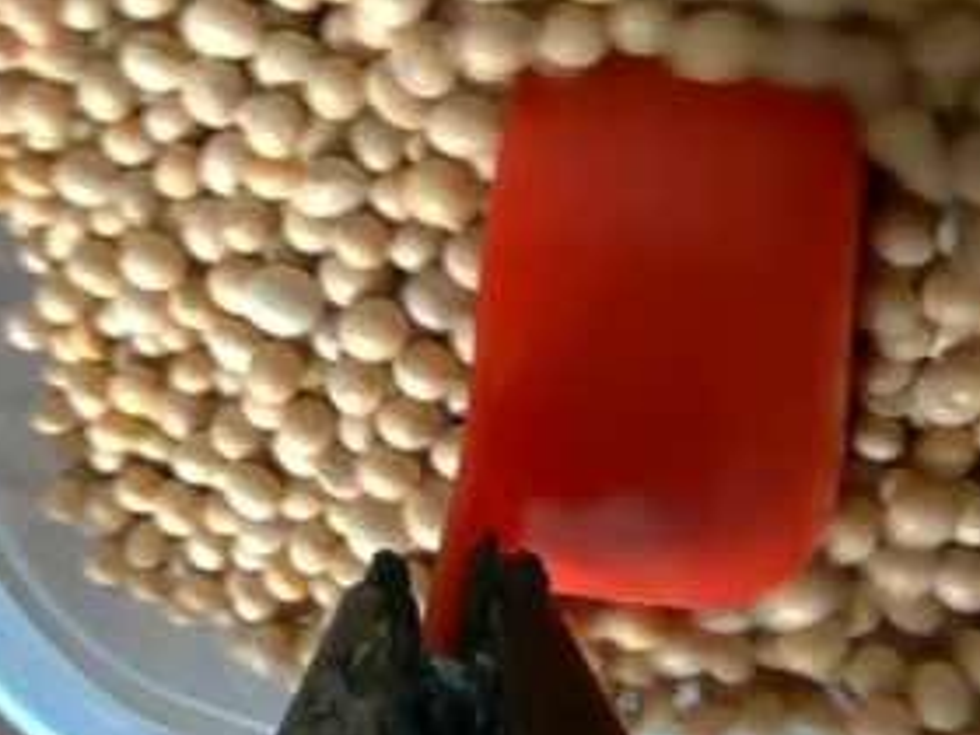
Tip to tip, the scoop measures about 46 mm.
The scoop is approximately 33 mm in width.
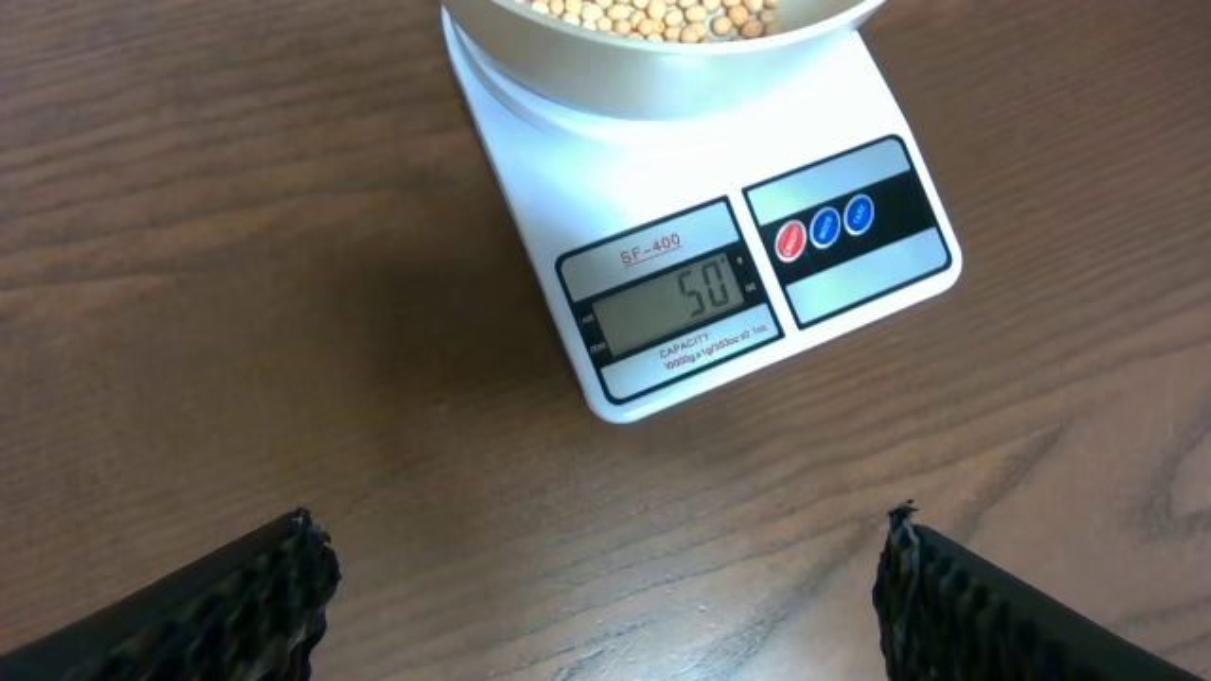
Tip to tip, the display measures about 51 mm.
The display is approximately 20 mm in width.
